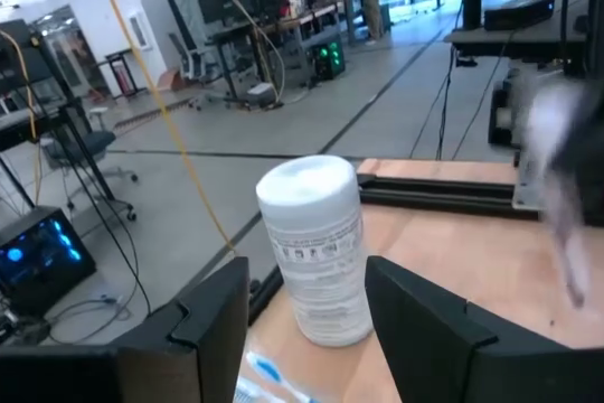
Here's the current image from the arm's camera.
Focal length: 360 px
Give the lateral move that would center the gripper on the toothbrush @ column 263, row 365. 17 millimeters left, roughly.
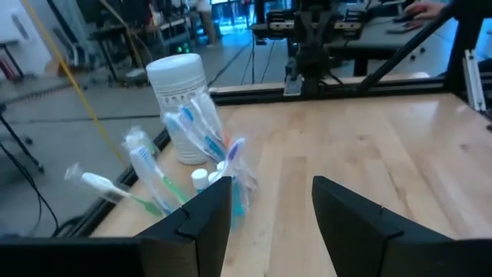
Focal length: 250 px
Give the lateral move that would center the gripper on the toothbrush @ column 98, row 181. 172 millimeters left, roughly.
